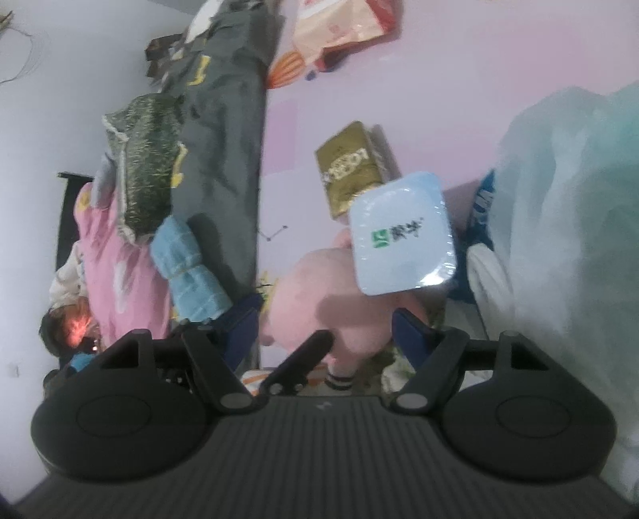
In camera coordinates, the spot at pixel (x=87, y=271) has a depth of 59.5 centimetres.
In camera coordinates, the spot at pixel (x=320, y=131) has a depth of 30.1 centimetres.
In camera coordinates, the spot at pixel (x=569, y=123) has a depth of 9.0 centimetres.
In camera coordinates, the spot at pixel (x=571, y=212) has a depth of 7.1 centimetres.
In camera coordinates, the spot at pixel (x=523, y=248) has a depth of 8.7 centimetres.
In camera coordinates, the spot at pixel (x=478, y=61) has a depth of 18.9 centimetres.
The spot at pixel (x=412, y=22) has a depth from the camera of 23.3 centimetres.
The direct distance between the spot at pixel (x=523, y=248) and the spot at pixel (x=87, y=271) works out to 86.2 centimetres.
